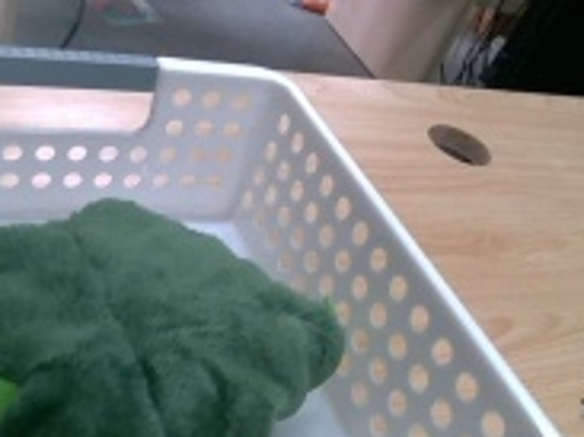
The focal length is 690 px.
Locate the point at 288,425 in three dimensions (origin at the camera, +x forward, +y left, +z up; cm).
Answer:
(28.5, 0.2, -8.6)

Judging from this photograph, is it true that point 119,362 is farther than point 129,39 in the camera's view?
No

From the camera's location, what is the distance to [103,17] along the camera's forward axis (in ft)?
6.374

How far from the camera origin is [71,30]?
1793 millimetres

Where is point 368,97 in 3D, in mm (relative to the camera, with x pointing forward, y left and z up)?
(546, -55, 92)

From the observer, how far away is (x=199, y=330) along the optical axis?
218mm

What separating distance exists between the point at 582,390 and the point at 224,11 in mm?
2096

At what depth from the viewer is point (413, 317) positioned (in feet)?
0.862

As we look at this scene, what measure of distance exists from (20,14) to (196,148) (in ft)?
5.380

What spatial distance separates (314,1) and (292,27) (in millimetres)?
235

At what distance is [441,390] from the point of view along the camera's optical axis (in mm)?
250

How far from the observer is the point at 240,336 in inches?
8.87

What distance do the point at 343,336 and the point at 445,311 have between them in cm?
3.8

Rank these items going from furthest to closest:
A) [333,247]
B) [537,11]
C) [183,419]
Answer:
[537,11]
[333,247]
[183,419]

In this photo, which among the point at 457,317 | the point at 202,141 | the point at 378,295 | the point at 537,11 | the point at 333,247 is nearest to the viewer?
the point at 457,317

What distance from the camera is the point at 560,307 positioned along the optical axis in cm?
42.4

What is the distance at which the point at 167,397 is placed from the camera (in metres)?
0.194

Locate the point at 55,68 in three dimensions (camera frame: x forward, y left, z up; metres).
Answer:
(0.281, 0.099, 0.063)

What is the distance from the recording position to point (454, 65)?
214.7 centimetres

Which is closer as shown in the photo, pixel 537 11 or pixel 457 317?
pixel 457 317

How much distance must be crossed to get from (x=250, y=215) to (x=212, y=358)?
0.489ft

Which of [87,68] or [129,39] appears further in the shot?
[129,39]

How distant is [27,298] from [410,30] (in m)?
2.034
